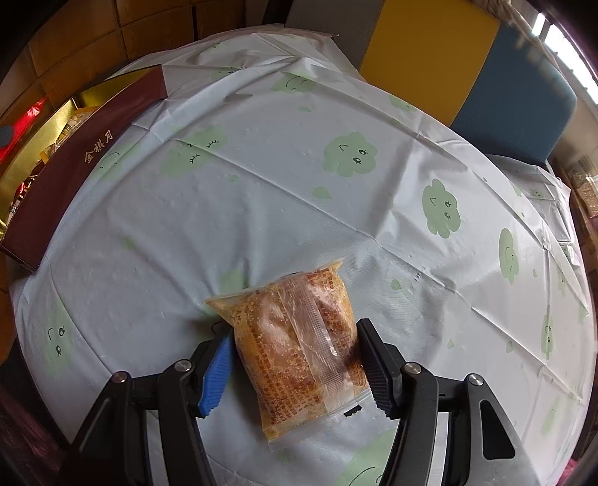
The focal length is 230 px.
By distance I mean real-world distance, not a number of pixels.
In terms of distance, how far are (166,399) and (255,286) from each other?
0.262ft

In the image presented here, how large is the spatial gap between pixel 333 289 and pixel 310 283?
0.012 meters

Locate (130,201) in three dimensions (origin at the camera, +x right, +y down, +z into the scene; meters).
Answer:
(-0.128, -0.046, 0.138)

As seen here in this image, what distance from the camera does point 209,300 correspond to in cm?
11.3

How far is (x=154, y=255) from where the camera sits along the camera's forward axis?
4.91 inches

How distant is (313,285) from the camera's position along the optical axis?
10.5cm

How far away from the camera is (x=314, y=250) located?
5.50 inches

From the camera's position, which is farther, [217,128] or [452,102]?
[452,102]

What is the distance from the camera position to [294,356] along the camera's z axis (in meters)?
0.092

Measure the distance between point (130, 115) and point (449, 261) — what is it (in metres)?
0.343

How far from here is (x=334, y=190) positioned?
0.160m

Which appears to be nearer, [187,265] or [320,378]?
[320,378]

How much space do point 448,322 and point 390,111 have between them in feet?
0.789

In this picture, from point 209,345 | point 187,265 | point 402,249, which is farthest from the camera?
point 402,249

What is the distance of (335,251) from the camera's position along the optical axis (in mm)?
141

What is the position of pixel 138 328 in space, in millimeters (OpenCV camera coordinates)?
(-92, 39, 107)

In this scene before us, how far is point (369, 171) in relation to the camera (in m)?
0.173

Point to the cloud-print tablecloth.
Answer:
(299,180)
